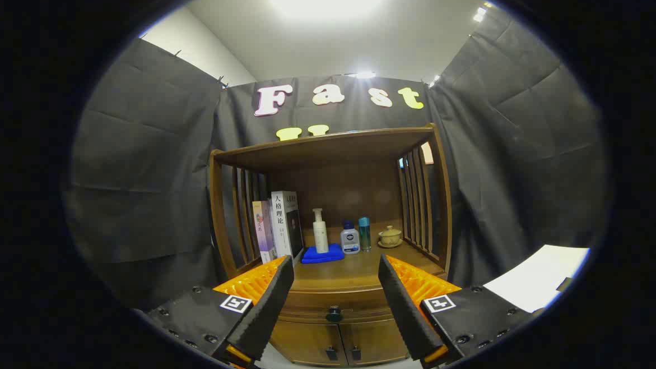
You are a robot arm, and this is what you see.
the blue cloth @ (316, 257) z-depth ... 52.8 centimeters.
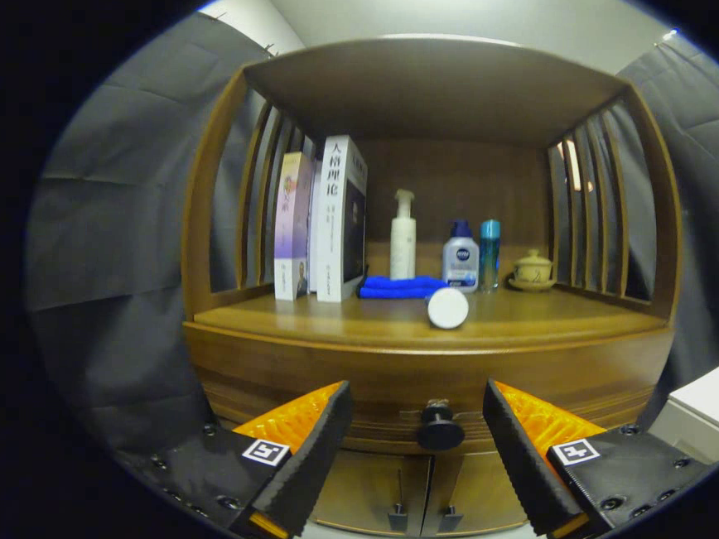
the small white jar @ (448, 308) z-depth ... 22.4 centimeters.
